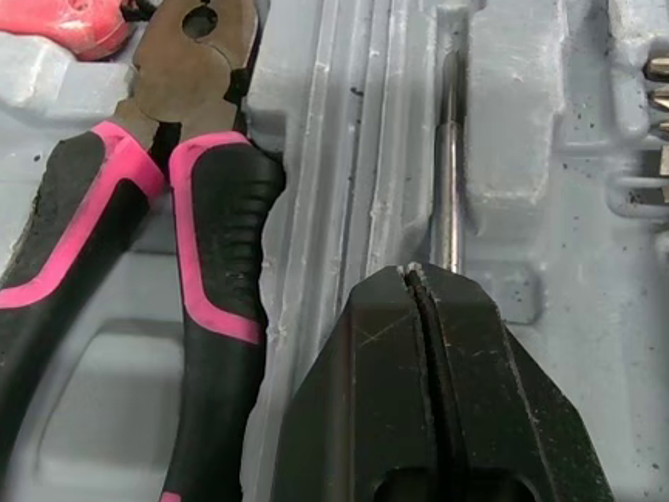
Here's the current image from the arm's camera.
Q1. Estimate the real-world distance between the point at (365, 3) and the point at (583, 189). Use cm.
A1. 6.4 centimetres

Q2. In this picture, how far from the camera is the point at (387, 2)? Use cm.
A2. 13.7 centimetres

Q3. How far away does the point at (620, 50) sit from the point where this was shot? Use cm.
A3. 12.9 centimetres

